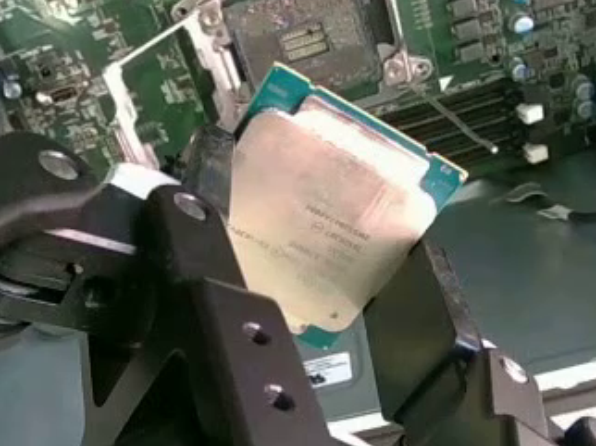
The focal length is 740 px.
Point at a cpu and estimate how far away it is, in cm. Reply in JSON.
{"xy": [328, 226], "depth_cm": 14.8}
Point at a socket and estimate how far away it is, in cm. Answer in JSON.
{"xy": [300, 24], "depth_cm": 31.8}
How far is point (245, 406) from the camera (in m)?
0.074
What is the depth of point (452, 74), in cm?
33.1
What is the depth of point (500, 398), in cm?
11.0
